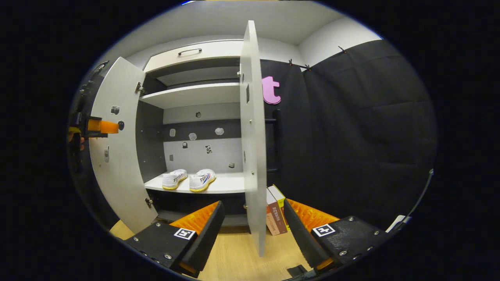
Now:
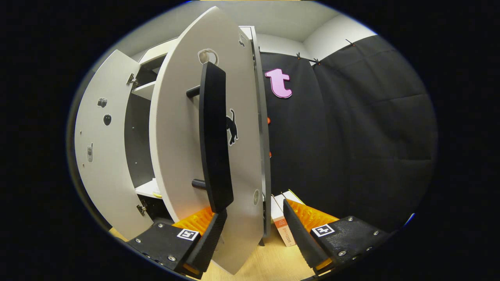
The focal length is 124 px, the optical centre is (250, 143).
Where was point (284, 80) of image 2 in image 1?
[274, 87]
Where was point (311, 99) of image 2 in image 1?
[298, 105]
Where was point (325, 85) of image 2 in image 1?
[313, 92]
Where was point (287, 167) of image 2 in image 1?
[274, 165]
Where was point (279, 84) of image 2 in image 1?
[270, 91]
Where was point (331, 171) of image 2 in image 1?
[315, 170]
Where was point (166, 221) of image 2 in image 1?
[170, 213]
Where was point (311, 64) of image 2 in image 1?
[302, 70]
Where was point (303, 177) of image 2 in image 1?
[288, 175]
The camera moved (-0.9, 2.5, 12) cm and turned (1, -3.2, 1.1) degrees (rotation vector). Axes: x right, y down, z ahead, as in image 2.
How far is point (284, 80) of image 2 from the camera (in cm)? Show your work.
Same point in image 1: (274, 87)
Lens distortion: too large to triangulate
Estimated depth ≈ 75.1 cm
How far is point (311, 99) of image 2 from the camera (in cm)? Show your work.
Same point in image 1: (298, 105)
Lens distortion: too large to triangulate
Estimated depth ≈ 77.2 cm
